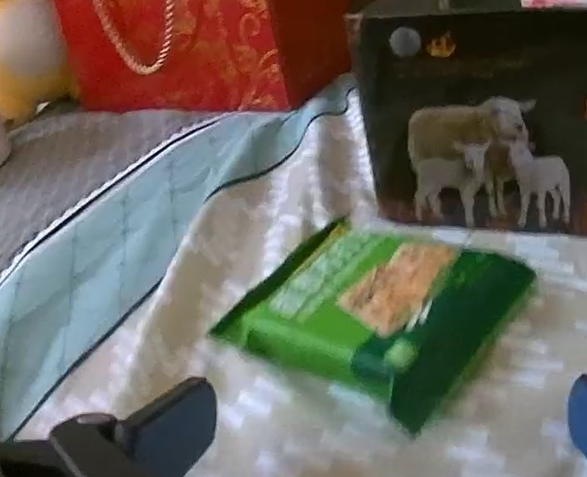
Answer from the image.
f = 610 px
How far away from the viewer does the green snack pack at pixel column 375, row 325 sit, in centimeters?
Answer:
About 16.5 cm
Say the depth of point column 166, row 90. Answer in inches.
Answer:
About 16.7 in
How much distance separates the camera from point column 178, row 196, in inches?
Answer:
About 11.8 in
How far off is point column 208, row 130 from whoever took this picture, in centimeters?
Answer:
About 36.3 cm
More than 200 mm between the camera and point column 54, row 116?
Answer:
Yes
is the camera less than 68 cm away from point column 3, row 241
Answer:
Yes
